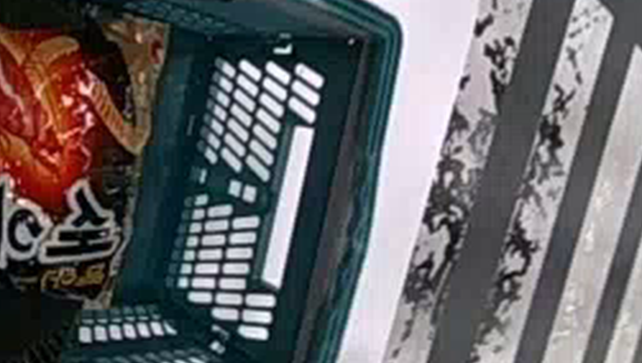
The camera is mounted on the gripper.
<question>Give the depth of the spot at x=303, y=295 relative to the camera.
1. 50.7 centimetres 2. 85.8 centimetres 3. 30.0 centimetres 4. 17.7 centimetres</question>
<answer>3. 30.0 centimetres</answer>
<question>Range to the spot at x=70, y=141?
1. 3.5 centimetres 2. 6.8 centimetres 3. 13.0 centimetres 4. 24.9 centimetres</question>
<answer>4. 24.9 centimetres</answer>
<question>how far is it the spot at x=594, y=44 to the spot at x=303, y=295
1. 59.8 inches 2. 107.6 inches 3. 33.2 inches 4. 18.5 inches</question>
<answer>2. 107.6 inches</answer>
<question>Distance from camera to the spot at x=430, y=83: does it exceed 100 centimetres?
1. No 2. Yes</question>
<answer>1. No</answer>
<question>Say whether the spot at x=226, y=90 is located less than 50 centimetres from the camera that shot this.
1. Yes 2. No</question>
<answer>1. Yes</answer>
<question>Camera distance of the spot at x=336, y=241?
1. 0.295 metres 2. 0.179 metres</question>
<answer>1. 0.295 metres</answer>
